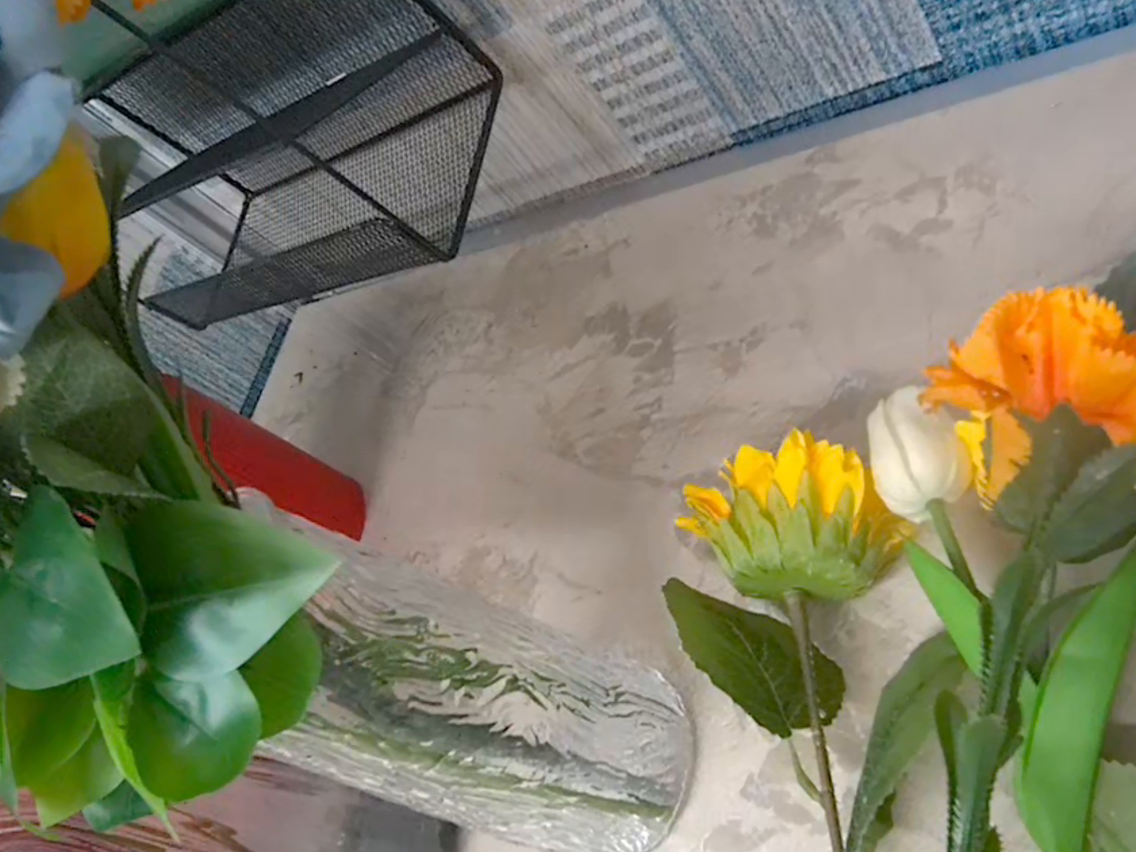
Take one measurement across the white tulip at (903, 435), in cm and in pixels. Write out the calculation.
Real size ≈ 3.8 cm
Opposite edges: (885, 398), (936, 501)
Apparent size = √((936 − 885)² + (501 − 398)²) = 115 px
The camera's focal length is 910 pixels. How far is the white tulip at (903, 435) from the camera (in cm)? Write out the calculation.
Distance from the camera = focal length × real size / apparent size = 910 × 3.8 / 115 = 30.1 cm
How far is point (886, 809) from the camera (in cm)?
31.7
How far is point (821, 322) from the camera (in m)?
0.435
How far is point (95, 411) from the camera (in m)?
0.219
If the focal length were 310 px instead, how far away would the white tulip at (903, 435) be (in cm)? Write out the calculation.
Distance from the camera = focal length × real size / apparent size = 310 × 3.8 / 115 = 10.2 cm
